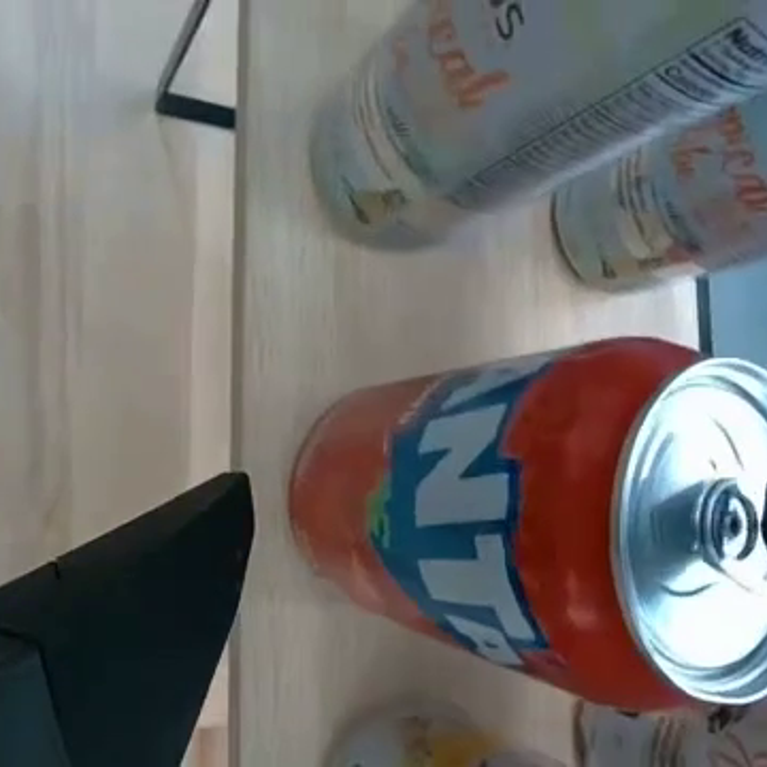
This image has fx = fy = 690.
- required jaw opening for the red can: 5.6 cm
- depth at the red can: 10.1 cm
